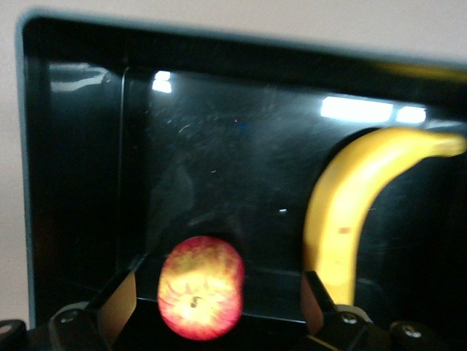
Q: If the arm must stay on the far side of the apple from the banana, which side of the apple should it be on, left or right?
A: left
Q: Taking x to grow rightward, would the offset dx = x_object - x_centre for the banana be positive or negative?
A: positive
